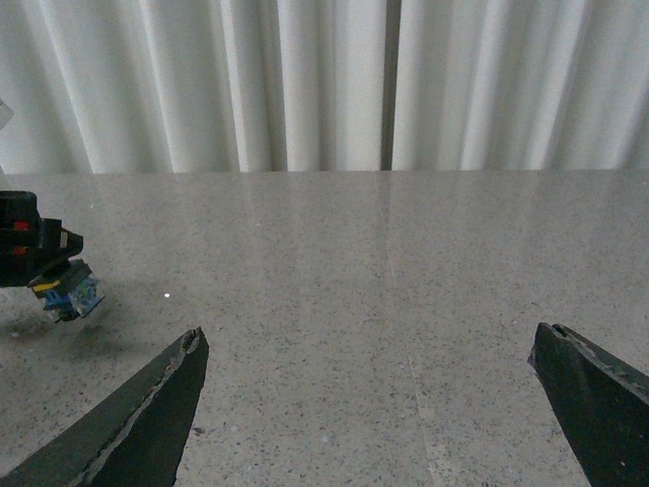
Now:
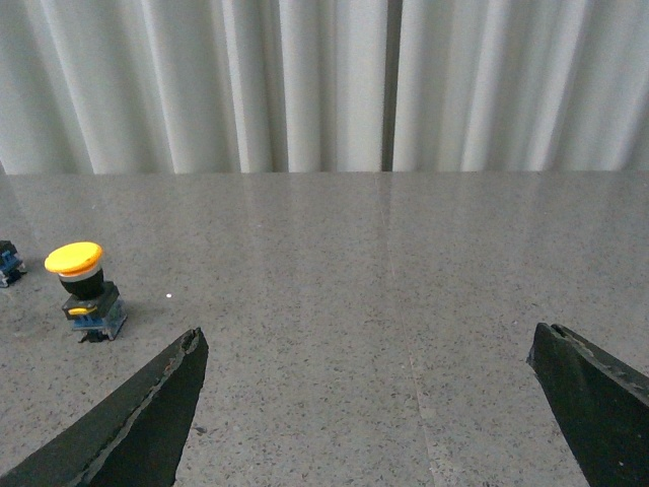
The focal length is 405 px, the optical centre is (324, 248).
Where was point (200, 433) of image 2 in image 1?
[197, 433]
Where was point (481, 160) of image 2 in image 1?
[480, 159]
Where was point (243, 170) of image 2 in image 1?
[242, 170]
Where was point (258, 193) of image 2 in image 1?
[256, 192]
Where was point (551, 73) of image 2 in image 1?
[550, 72]
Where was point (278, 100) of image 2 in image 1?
[277, 100]
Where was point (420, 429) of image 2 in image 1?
[419, 429]
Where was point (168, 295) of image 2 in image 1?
[167, 295]
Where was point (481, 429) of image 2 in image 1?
[480, 429]
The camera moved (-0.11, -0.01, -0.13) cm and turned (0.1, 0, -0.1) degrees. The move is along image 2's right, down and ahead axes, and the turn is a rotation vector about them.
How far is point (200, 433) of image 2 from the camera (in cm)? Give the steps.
Same point in image 1: (197, 433)
Lens distortion: small
Without the rotation = (197, 433) rotated by (-0.1, 0, 0.1) degrees = (197, 434)
Disparity in x = 197 - 200 = -3 px, too small to triangulate
Depth by eye ≈ 25.4 cm
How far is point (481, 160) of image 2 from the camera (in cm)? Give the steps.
Same point in image 1: (480, 159)
Lens distortion: small
Without the rotation = (480, 159) rotated by (-0.1, 0, 0.1) degrees = (480, 160)
Disparity in x = 480 - 481 = -1 px, too small to triangulate
Depth by eye ≈ 66.8 cm
